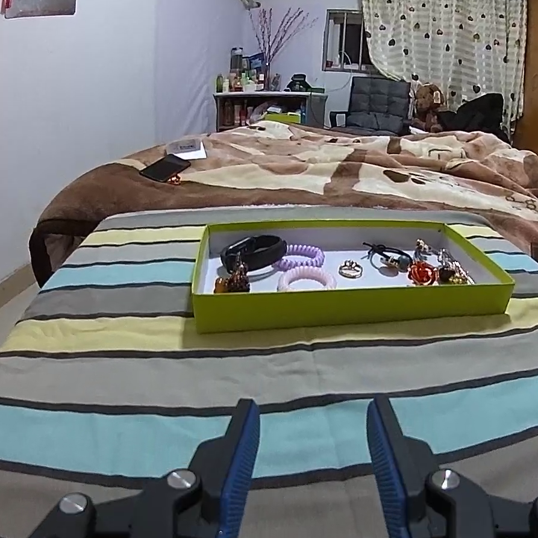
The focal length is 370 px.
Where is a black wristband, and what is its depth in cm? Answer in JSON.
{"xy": [274, 249], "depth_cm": 34.7}
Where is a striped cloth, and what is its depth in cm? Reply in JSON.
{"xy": [103, 390], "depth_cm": 21.3}
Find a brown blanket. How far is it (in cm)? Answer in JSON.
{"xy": [465, 175], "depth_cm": 110.1}
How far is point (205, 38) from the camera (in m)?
1.954
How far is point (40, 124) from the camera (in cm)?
108.7
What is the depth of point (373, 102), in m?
2.329
